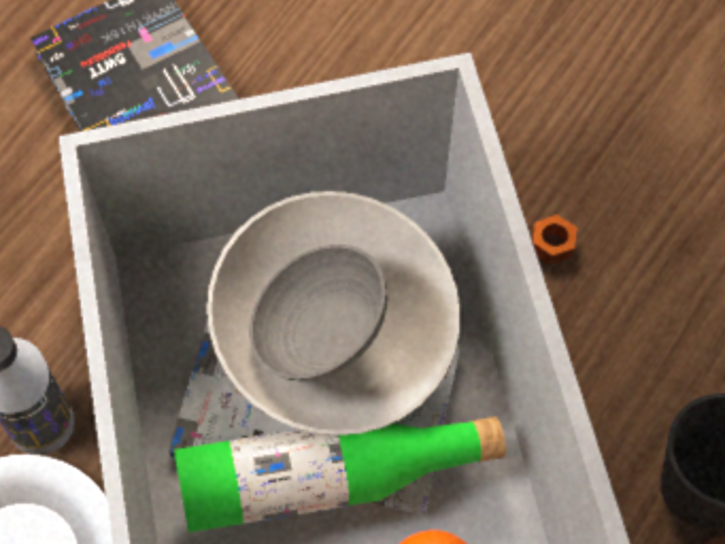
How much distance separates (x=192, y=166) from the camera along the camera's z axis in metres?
0.940

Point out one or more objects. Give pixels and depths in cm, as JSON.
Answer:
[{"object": "bottle", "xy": [20, 392], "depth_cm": 85.4}, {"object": "bowl", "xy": [319, 313], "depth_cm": 92.0}]

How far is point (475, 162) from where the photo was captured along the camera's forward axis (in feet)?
3.010

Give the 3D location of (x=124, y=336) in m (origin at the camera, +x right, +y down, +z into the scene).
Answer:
(-0.187, 0.051, 0.970)

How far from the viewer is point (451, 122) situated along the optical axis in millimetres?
970

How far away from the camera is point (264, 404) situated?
876 mm

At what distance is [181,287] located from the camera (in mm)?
1016

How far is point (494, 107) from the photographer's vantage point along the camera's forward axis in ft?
3.611

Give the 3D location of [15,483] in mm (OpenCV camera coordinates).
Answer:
(-264, 162, 927)

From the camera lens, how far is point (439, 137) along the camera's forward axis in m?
0.984

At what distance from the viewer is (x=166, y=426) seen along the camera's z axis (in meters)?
0.959
